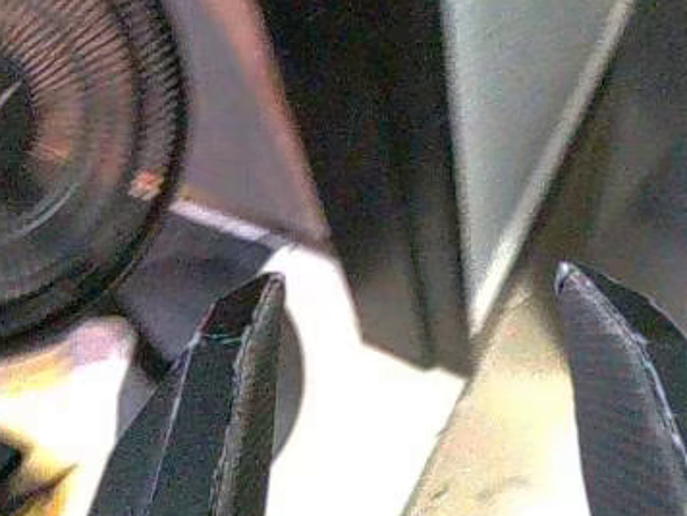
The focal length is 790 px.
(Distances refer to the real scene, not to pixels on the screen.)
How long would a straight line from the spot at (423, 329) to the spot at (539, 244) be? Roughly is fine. About 0.19 m
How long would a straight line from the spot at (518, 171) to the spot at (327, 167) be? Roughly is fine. About 0.26 m
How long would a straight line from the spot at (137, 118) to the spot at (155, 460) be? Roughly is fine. About 0.59 m
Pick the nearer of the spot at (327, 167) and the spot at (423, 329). The spot at (327, 167)
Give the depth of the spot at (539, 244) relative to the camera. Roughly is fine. About 0.91 m
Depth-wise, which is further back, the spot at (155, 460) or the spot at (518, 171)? The spot at (518, 171)
